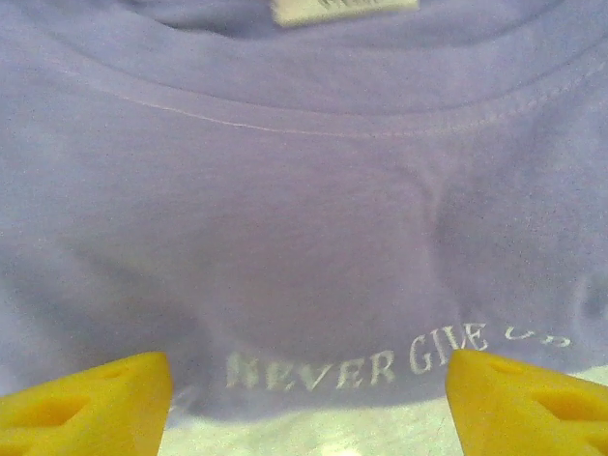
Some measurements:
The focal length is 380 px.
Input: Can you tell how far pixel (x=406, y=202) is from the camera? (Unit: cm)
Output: ~15.5 cm
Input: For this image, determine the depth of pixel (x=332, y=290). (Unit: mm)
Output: ~154 mm
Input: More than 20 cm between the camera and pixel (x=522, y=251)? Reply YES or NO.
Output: NO
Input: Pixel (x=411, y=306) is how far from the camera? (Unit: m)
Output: ~0.160 m
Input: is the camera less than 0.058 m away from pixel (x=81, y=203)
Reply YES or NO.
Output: NO
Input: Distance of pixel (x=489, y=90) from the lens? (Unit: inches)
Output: ~6.1 in
